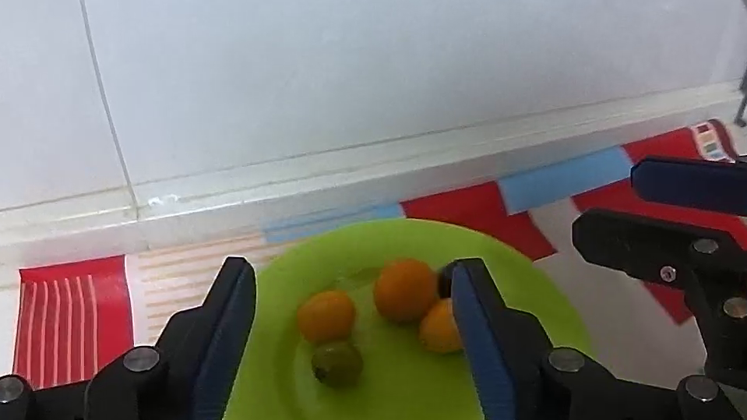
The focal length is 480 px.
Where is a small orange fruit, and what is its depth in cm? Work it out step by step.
Position in the image: (326, 316)
Edge pixels: (297, 321), (355, 311)
Apparent span = sqrt((355 - 297)^2 + (321 - 311)^2) = 59 px
Physical span ≈ 3.4 cm
Distance = focal length * physical span / apparent span = 480 * 3.4 / 59 = 27.7 cm
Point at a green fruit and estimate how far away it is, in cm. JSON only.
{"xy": [335, 361], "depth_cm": 23.9}
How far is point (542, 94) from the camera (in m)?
0.373
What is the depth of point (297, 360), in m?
0.254
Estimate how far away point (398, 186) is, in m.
0.353
